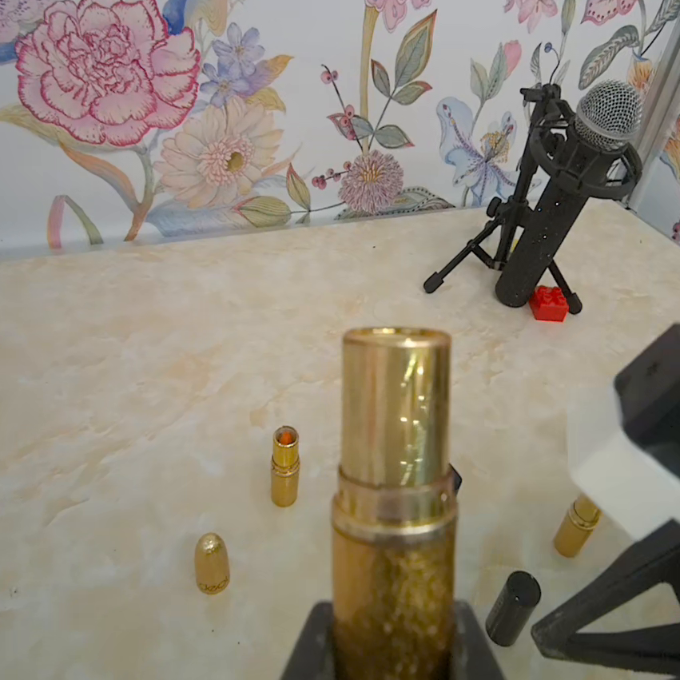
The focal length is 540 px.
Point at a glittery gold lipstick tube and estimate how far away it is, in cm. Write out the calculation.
Pixel: (393, 504)
Opposite edges: (333, 546), (453, 546)
Span in pixels = 453 - 333 = 120 px
Real span ≈ 1.9 cm
Depth = focal length * real span / span in pixels = 540 * 1.9 / 120 = 8.6 cm
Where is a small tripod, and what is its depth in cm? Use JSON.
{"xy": [505, 214], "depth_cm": 57.3}
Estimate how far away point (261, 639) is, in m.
0.305
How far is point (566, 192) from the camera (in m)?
0.475
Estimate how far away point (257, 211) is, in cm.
65.7
